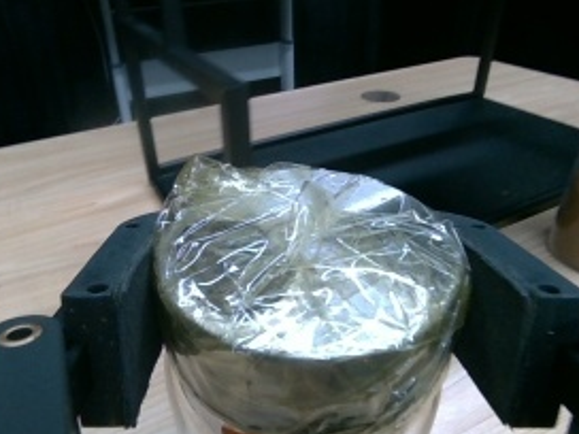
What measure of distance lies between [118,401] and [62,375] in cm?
1.6

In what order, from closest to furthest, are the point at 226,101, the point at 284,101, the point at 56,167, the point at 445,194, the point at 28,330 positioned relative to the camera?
the point at 28,330, the point at 226,101, the point at 445,194, the point at 56,167, the point at 284,101

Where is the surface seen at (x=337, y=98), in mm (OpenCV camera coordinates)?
(52, -130, 515)

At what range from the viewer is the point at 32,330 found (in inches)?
2.64

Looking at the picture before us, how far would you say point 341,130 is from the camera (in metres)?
0.415

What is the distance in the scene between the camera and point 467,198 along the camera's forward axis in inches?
12.42

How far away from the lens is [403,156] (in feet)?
1.211

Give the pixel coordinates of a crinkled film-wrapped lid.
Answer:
(309, 273)

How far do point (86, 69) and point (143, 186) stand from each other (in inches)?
68.19

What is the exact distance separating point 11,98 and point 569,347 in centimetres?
207.4

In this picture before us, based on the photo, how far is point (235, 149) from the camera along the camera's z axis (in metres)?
0.181

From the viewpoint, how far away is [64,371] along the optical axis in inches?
2.32

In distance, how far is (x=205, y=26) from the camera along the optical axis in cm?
165.7

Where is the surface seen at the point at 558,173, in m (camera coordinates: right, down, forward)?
(0.191, -0.031, 0.345)

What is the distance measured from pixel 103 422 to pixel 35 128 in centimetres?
206.3

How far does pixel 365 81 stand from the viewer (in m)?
0.572

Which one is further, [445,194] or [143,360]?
[445,194]

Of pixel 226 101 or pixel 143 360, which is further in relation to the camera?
pixel 226 101
